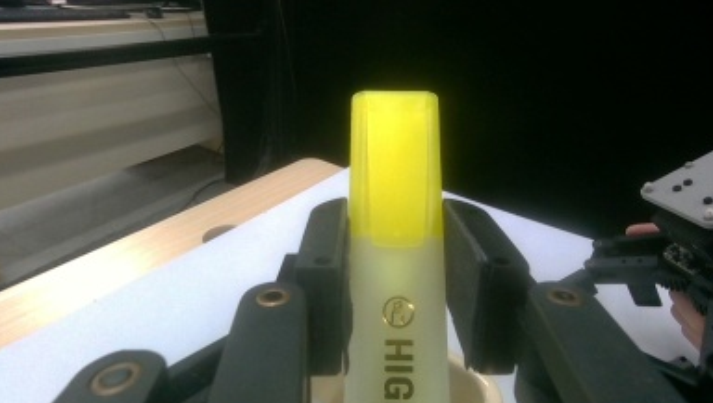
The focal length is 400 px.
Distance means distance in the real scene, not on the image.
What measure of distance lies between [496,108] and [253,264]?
2.253 feet

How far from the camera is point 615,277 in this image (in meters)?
0.304

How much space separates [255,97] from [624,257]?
4.563ft

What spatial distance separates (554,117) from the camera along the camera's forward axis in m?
0.813

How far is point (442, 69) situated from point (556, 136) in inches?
11.80

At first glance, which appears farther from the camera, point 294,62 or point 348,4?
point 294,62

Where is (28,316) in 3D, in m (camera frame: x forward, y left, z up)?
(0.354, 0.291, -0.103)

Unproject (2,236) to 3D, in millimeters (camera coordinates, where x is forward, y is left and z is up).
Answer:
(1456, 1290, -129)

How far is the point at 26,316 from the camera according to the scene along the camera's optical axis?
0.353m

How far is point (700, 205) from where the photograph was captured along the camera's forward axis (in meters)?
0.232

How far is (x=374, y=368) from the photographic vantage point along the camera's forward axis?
8.2 cm

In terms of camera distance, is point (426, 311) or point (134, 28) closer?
point (426, 311)

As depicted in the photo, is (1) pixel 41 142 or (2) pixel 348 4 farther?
(1) pixel 41 142

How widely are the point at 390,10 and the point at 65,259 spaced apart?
1339mm

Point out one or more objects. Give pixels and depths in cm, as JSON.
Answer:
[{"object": "highlighter", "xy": [394, 227], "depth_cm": 9.3}]

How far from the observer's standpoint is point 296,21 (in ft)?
4.182

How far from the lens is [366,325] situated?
0.085 m

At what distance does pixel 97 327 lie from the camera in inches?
12.64
